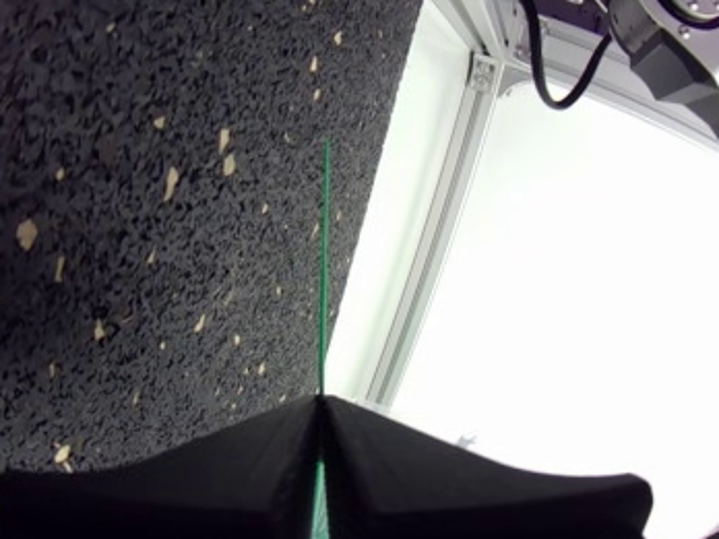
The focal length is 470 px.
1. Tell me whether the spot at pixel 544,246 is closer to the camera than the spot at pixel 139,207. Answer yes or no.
No.
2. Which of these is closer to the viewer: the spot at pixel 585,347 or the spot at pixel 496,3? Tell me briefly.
The spot at pixel 496,3.
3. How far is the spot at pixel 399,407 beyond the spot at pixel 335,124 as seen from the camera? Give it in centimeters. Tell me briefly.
By about 58.0 centimetres.
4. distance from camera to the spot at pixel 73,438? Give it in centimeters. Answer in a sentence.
It's roughly 9.2 centimetres from the lens.
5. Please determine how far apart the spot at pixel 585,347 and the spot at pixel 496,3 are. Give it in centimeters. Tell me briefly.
roughly 49.4 centimetres
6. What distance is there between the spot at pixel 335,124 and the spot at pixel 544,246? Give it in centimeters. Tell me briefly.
Close to 50.5 centimetres.
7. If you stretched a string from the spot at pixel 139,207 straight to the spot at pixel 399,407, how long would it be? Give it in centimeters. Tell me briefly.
71.8 centimetres or so.
